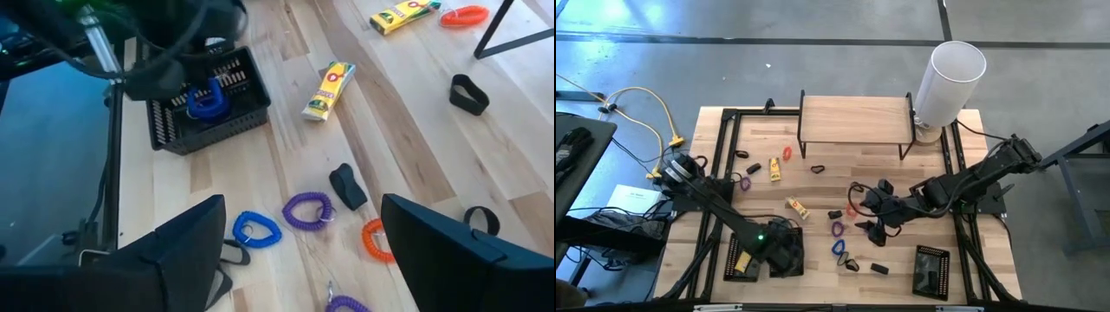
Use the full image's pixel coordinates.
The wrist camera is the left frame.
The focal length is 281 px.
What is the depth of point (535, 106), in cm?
33.3
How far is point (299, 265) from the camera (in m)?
0.303
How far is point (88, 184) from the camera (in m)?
1.450
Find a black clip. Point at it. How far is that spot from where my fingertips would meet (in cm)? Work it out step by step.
Where the fingertips would meet: pixel (309, 204), depth ≈ 10.9 cm
Black clip: pixel (348, 186), depth ≈ 30.5 cm
Ahead = object depth - fingertip depth = 30.5 - 10.9 = 19.6 cm
Right of the fingertips ≈ 6.1 cm
Down from the fingertips ≈ 1.3 cm
Distance = √(ahead² + right² + down²) = √(19.6² + 6.1² + 1.3²) = 20.6 cm
